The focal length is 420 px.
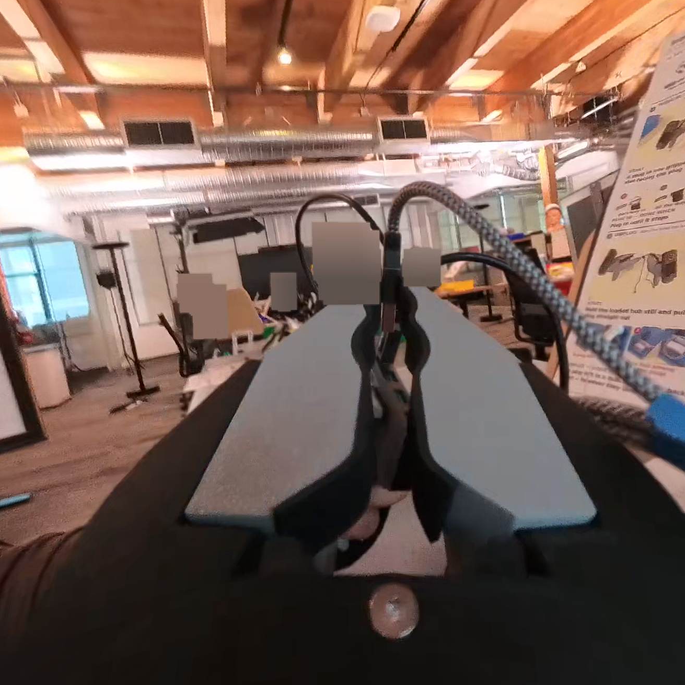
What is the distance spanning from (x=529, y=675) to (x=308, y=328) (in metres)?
0.080

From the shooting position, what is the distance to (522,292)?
283.3cm

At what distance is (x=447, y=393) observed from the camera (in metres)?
0.086

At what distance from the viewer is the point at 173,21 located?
3.685m

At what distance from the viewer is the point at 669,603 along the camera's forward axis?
5.1 centimetres

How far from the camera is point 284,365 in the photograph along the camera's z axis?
9.7 cm

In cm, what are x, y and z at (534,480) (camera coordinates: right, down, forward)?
(3.2, 2.3, 6.7)

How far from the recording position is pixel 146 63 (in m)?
4.307

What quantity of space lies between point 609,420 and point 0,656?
1.466 ft

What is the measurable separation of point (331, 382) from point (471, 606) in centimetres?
5.0

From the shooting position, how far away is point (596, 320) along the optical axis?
39.4cm

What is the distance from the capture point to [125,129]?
13.917 feet

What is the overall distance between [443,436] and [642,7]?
532.4cm

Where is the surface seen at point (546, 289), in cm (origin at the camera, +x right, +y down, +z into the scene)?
(5.2, -1.3, 10.0)

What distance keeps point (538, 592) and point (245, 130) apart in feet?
17.410

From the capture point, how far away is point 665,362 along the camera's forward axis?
31.9cm

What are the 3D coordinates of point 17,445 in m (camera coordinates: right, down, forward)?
(-0.526, 0.168, 0.779)
